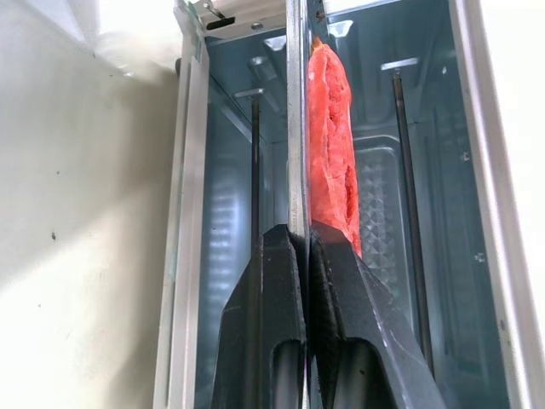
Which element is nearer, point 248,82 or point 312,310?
point 312,310

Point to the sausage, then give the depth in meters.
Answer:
(330,129), 0.106 meters

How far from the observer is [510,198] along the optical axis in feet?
0.435

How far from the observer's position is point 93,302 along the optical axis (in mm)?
201

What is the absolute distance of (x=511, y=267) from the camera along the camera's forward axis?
129 millimetres

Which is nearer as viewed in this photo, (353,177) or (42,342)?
(353,177)

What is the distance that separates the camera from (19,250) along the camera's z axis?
0.166 meters

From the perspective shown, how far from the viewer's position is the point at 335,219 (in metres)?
0.092

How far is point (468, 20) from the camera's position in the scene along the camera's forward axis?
15.5cm

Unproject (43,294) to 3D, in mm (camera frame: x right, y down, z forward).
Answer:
(-117, 47, 174)

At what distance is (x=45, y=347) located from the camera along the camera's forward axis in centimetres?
17.1

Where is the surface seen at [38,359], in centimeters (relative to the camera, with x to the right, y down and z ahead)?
(-11.5, 7.8, 16.7)

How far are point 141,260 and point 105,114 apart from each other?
10.6 centimetres

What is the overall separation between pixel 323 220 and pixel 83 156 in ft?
0.596

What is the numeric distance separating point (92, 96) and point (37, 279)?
125mm

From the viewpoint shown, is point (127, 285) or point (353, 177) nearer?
point (353, 177)

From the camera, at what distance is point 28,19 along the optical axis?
0.622 feet
